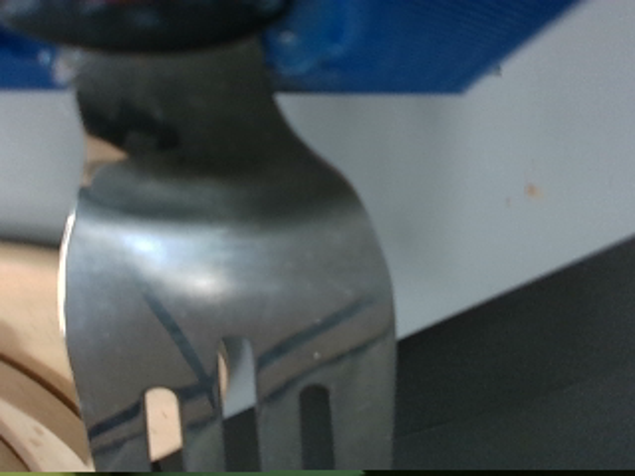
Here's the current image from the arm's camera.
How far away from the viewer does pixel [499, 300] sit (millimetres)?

413 millimetres

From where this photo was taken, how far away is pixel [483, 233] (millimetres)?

208 millimetres

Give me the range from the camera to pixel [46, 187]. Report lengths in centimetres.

17.8 centimetres

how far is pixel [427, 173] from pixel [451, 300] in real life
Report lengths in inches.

2.3 inches

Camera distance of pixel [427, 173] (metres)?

0.190 metres

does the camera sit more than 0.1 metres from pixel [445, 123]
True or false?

true

